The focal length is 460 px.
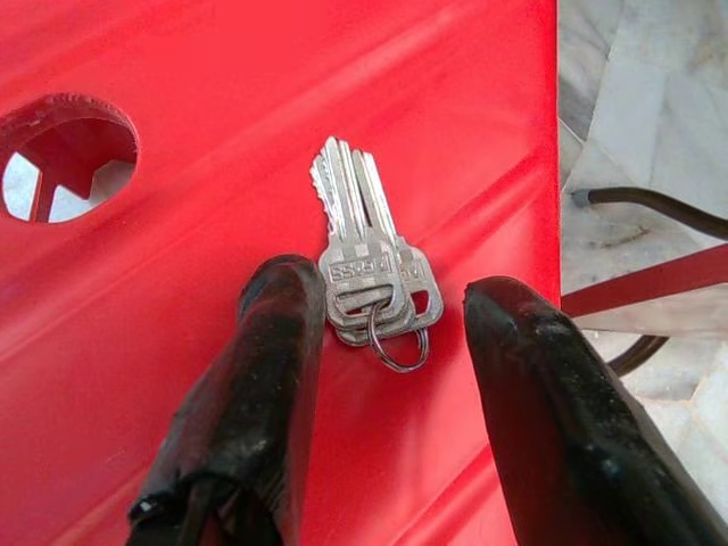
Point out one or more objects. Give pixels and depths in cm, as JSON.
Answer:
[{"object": "red plastic stool", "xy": [171, 284], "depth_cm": 10.4}]

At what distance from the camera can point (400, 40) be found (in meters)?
0.131

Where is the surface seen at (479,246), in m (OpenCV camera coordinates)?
(0.033, -0.004, 0.122)

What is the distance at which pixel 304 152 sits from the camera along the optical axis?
4.63 inches

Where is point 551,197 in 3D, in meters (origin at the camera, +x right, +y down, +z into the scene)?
(0.058, -0.019, 0.134)

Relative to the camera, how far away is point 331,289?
10.6 cm

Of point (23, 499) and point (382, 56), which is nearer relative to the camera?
point (23, 499)

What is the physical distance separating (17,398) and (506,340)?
9.7 centimetres

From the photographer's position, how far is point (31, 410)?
0.305 ft

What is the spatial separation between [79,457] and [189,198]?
0.196 feet

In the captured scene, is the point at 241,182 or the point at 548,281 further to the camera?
the point at 548,281

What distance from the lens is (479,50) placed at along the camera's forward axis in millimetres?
135

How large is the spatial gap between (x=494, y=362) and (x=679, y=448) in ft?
2.475

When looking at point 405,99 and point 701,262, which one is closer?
point 405,99

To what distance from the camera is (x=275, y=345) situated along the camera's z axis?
65 mm

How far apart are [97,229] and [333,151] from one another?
5.8 centimetres

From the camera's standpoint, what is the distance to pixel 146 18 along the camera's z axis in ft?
0.373

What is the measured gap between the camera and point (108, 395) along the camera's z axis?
97 mm
